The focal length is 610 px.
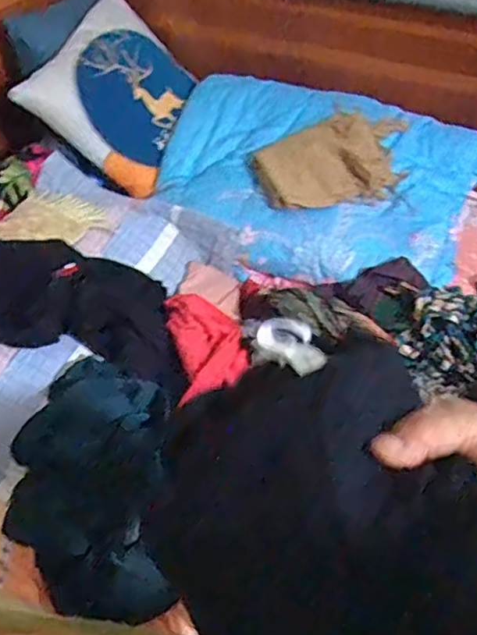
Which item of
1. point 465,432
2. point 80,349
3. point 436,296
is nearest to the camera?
point 465,432

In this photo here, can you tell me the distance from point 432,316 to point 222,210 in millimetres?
447

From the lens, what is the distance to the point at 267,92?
134.0 cm

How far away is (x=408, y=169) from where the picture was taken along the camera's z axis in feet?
4.00

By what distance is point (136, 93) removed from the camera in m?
1.30

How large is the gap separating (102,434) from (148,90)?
798mm

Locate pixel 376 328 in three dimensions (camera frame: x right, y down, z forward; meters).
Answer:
(0.247, 0.019, 1.086)

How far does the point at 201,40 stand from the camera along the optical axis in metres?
1.56

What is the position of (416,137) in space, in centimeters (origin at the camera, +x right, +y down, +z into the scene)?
(36.7, -37.1, 126.3)

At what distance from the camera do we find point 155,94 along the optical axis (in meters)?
1.34

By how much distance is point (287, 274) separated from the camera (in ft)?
3.87

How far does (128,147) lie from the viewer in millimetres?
1280

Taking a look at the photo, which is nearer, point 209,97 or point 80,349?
point 80,349

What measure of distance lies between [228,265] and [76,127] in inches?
16.72

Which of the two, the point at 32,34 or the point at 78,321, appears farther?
the point at 32,34

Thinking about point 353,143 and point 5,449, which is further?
point 353,143

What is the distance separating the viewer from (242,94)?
1344mm

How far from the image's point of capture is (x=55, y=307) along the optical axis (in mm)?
968

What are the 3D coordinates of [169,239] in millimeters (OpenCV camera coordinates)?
(-133, -151, 1181)

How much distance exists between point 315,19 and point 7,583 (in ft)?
3.93

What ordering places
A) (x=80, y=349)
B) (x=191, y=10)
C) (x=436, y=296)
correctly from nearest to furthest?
(x=80, y=349) → (x=436, y=296) → (x=191, y=10)

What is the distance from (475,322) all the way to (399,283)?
0.15m

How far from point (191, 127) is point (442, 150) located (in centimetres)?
52.9
